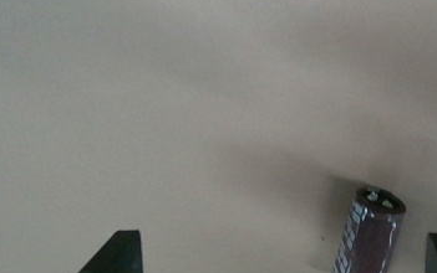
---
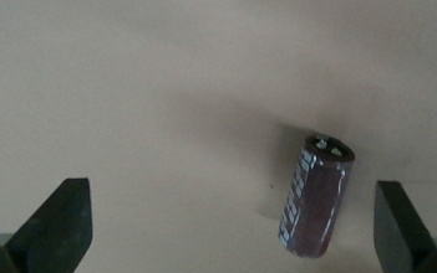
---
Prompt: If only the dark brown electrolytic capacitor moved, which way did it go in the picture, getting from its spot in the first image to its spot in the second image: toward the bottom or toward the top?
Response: toward the top

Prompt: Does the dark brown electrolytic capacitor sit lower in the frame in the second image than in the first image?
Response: no

